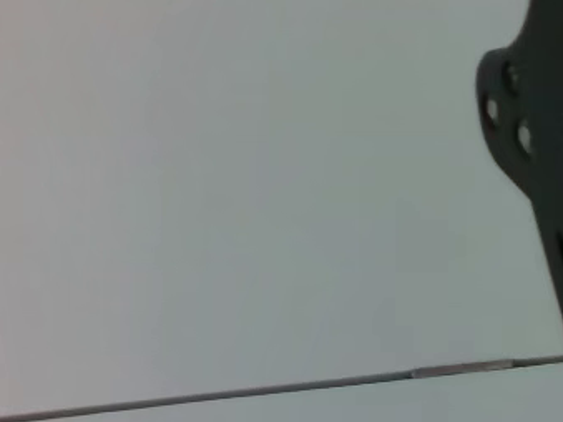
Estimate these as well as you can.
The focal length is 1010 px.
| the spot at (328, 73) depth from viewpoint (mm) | 507 |
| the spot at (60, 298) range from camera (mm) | 481 |
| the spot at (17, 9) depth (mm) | 514 |
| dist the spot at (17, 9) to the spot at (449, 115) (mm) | 220 |
